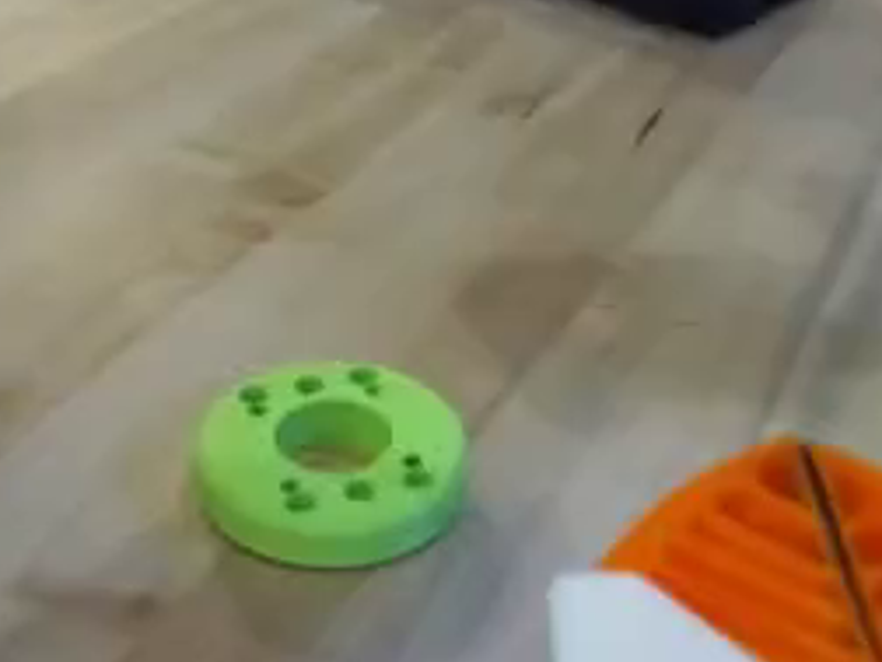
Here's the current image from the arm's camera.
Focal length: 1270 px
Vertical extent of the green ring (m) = 0.02
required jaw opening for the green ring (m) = 0.09
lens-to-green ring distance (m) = 0.43
